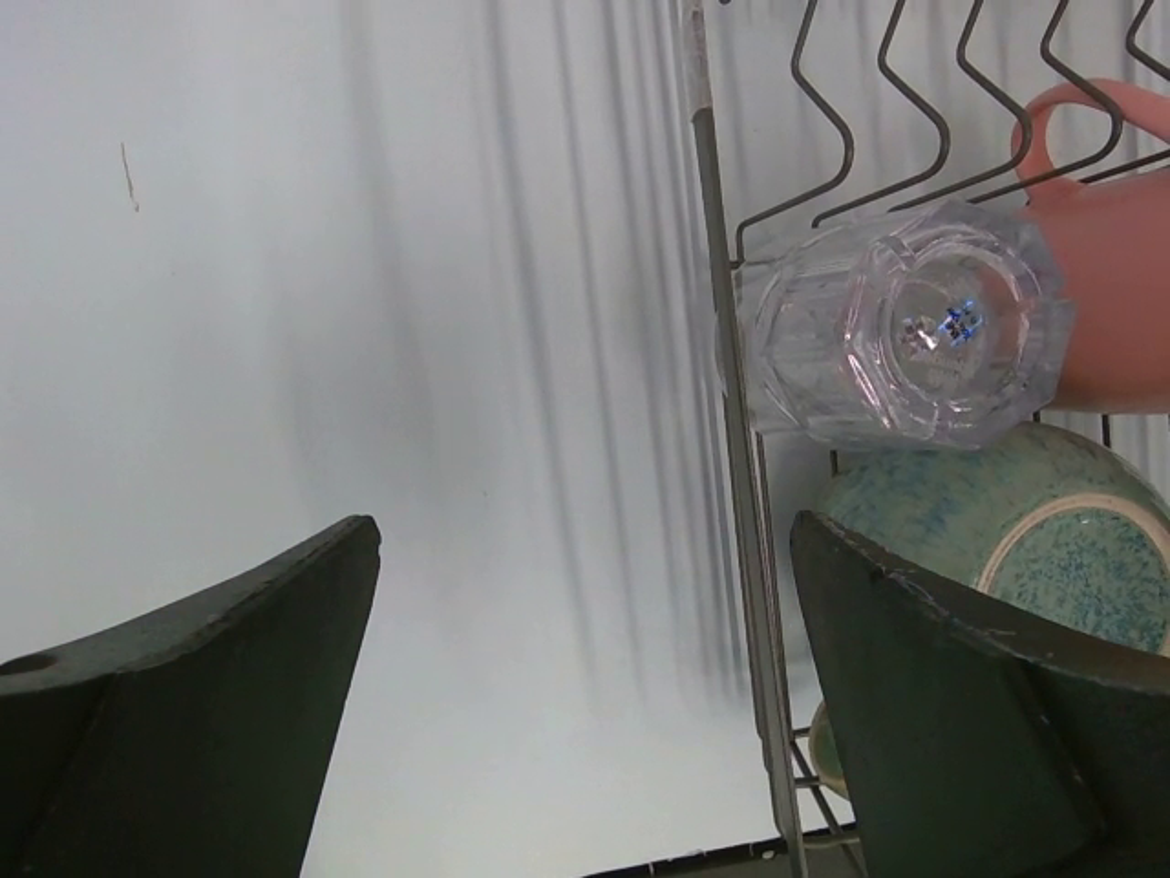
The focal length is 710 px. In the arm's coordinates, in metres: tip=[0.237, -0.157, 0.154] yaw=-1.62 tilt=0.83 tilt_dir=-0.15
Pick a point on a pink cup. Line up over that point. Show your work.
Pink cup: pixel (1106, 229)
Spot straight below the gripper: (544, 461)
Offset right in the picture ≈ 0.167 m
Offset up in the picture ≈ 0.075 m
Picture right, in the arm's axes = (cos(yaw), sin(yaw)) = (cos(-1.62), sin(-1.62)) = (-0.049, -0.999)
Picture up, in the arm's axes = (-sin(yaw), cos(yaw)) = (0.999, -0.049)
Move = offset right × picture right + offset up × picture up = 0.167 × (-0.049, -0.999) + 0.075 × (0.999, -0.049) = (0.067, -0.171) m
Goal = tip + move = (0.237, -0.157) + (0.067, -0.171) = (0.304, -0.328) m
Distance to move = √(0.067² + (-0.171)²) = 0.184 m
Lined up already (within 0.02 m)? 0.184 ≥ 0.02, so no
